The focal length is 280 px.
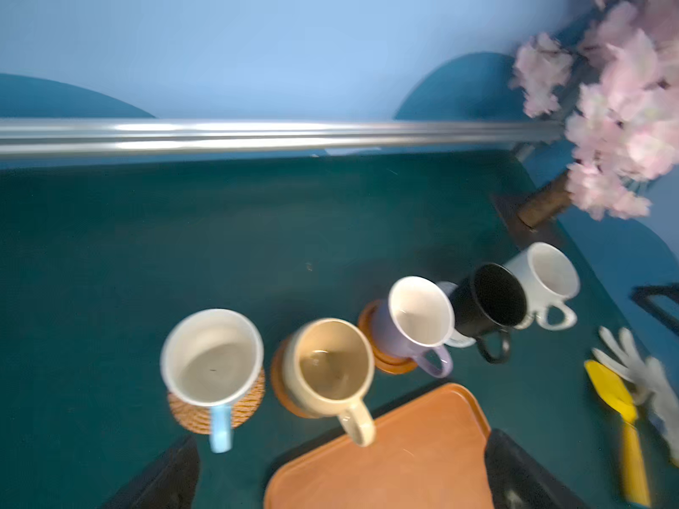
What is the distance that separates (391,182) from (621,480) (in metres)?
0.568

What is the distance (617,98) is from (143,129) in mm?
598

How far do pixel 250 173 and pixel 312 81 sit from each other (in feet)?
0.537

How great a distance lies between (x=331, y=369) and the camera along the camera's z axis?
36.4cm

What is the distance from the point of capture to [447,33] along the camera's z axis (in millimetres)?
445

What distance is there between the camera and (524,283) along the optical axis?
16.83 inches

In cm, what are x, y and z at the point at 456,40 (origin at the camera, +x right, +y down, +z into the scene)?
(18.5, -31.6, 45.8)

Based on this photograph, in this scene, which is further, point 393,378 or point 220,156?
point 220,156

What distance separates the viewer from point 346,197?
504 mm

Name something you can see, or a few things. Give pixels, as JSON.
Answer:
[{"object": "blue cup", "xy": [212, 356]}]

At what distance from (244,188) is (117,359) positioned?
268 millimetres

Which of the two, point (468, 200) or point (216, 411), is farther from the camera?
point (468, 200)

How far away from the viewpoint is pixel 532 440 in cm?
40.1

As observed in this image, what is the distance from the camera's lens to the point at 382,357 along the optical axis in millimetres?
387

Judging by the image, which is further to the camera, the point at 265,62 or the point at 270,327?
the point at 265,62

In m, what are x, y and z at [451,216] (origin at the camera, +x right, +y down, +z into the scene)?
(0.218, -0.067, 0.553)

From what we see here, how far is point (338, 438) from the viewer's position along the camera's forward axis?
33.6 cm

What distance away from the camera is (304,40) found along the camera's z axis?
0.393 meters
